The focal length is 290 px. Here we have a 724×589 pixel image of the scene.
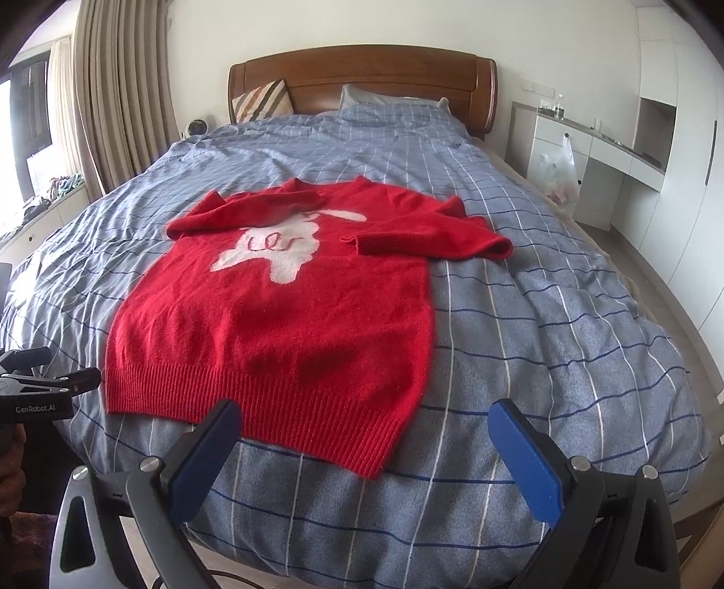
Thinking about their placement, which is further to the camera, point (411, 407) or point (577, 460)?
point (411, 407)

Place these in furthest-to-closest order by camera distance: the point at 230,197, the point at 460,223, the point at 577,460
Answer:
the point at 230,197, the point at 460,223, the point at 577,460

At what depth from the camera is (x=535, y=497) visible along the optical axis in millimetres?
61

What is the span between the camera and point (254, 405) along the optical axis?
192 millimetres

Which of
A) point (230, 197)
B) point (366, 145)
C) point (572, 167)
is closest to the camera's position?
point (230, 197)

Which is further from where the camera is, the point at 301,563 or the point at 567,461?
the point at 301,563

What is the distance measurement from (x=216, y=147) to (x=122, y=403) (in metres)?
1.193

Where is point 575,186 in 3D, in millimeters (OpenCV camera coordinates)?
(1254, -670, 1302)

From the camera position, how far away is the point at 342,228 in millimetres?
372

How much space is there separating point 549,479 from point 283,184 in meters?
0.610

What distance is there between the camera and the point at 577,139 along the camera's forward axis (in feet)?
3.815

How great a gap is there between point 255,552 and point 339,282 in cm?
25.2

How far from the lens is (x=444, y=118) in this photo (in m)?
1.314

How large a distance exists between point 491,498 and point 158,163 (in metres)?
1.604

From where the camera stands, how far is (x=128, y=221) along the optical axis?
0.476m

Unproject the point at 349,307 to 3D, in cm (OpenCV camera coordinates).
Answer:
(-1.1, 1.1, 25.0)

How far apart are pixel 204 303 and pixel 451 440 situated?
236 millimetres

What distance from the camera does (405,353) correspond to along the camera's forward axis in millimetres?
215

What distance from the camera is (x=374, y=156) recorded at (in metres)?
0.730

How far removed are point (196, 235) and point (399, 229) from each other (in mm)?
293

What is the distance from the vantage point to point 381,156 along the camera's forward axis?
75.1cm

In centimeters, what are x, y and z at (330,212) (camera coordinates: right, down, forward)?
(-4.7, -12.3, 42.3)

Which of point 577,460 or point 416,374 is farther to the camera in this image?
point 416,374
